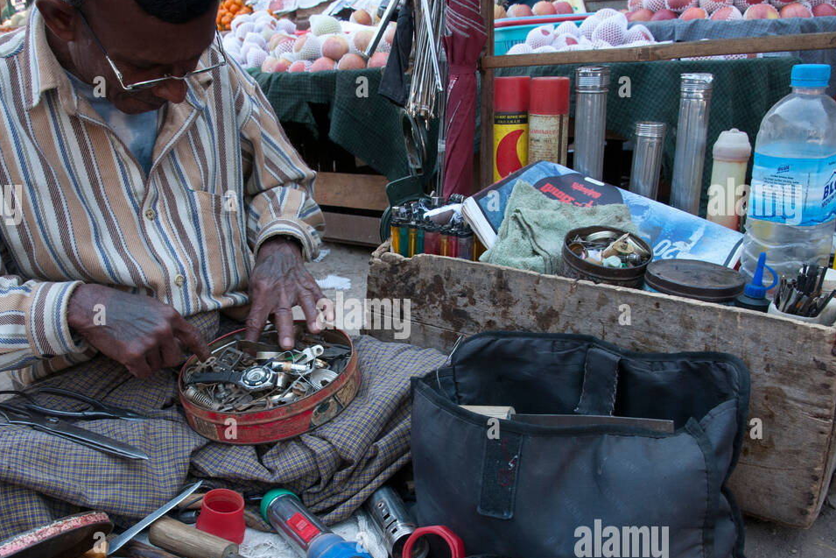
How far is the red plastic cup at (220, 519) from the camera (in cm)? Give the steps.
Edge pixels: (227, 488), (227, 540)
Physical span ~ 12.9 cm
Span in pixels = 540 - 488 = 52 px
Focal length ~ 690 px
Depth = focal length * physical span / span in pixels = 690 * 12.9 / 52 = 171.2 cm
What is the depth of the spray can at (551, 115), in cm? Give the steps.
Edge pixels: (550, 76), (547, 161)
Physical span ~ 30.5 cm
Span in pixels = sqrt((550 - 547)**2 + (161 - 76)**2) = 85 px
Depth = focal length * physical span / span in pixels = 690 * 30.5 / 85 = 247.6 cm
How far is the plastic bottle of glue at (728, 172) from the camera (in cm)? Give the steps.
Edge pixels: (735, 128), (722, 225)
Physical span ~ 30.6 cm
Span in pixels = sqrt((735 - 722)**2 + (225 - 128)**2) = 98 px
Depth = focal length * physical span / span in pixels = 690 * 30.6 / 98 = 215.4 cm
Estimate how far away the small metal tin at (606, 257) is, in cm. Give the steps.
Edge pixels: (561, 249), (650, 262)
Physical span ~ 24.8 cm
Span in pixels = sqrt((650 - 561)**2 + (262 - 249)**2) = 90 px
Depth = focal length * physical span / span in pixels = 690 * 24.8 / 90 = 190.1 cm
